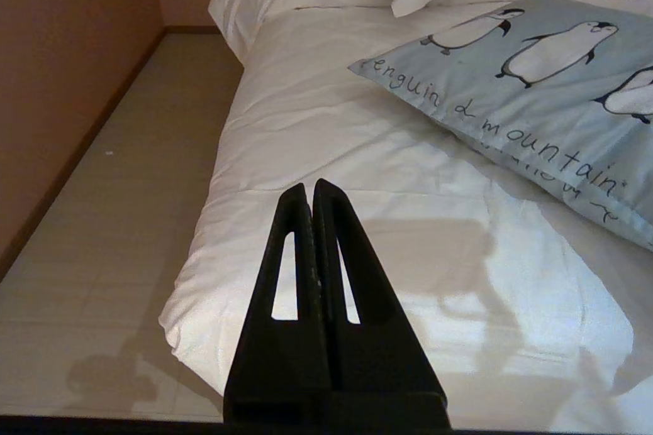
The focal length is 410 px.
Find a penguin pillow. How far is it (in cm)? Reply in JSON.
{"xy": [543, 78], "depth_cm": 46.3}
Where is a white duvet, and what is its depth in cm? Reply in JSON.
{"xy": [538, 298], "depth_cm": 41.1}
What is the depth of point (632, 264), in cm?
42.6
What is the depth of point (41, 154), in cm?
132.2
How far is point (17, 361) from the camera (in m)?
1.00
